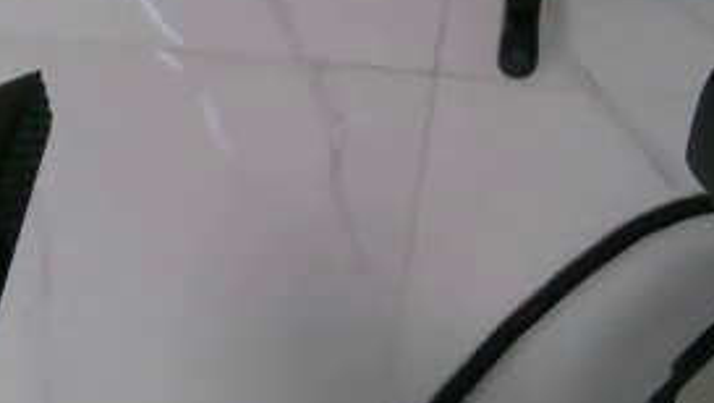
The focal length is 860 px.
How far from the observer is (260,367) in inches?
32.37

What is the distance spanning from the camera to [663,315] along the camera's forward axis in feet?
2.636

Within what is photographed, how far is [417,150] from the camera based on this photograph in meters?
0.881

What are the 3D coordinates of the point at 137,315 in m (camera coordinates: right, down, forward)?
(-0.221, 0.113, 0.849)

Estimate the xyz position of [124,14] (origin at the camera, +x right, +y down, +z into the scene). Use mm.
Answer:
(-275, -221, 969)

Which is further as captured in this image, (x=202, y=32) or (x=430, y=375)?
(x=202, y=32)

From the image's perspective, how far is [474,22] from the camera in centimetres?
92.3

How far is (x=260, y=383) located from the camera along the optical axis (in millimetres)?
817

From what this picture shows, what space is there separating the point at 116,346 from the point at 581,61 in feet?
1.834

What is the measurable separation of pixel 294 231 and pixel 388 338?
143 millimetres

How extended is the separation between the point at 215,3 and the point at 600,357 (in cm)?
55.8

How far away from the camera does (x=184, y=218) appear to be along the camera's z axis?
34.65 inches

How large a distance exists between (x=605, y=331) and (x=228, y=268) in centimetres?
36.4

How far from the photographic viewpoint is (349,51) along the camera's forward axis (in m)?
0.926

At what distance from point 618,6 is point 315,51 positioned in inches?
13.01

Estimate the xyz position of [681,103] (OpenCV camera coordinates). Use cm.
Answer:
(32.2, -9.9, 85.8)

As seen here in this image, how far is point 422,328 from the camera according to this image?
820 millimetres

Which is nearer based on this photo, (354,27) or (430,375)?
(430,375)

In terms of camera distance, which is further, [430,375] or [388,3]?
[388,3]

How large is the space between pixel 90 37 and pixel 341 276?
41.5 cm

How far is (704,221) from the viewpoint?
32.48 inches
